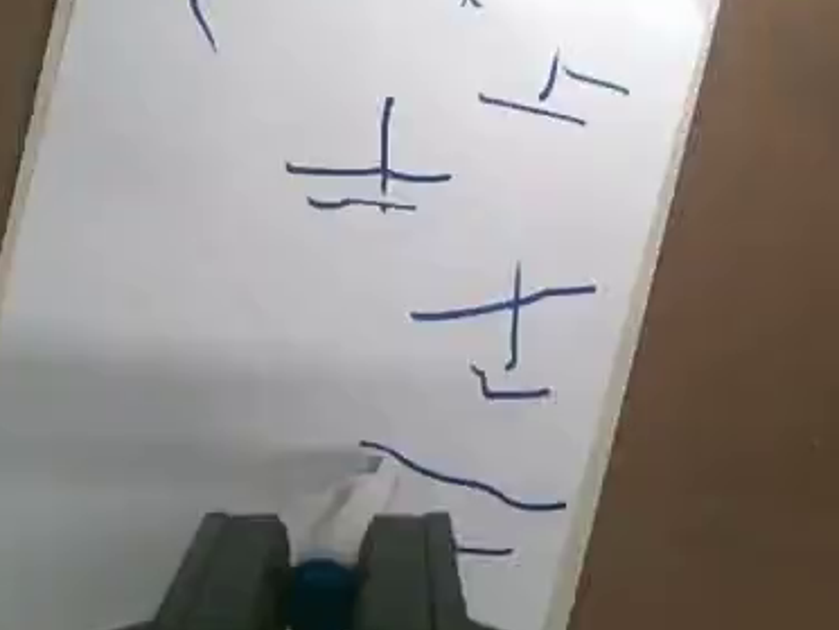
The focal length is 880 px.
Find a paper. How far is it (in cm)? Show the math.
Position in the image: (355, 152)
Endpoints: (25, 172), (636, 323)
Size in pixels = sqrt((636 - 25)^2 + (323 - 172)^2) = 629 px
Physical size: about 21.7 cm
Distance = focal length * physical size / size in pixels = 880 * 21.7 / 629 = 30.4 cm
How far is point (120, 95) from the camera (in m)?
0.275
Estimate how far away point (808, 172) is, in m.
0.335
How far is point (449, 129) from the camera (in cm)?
30.0
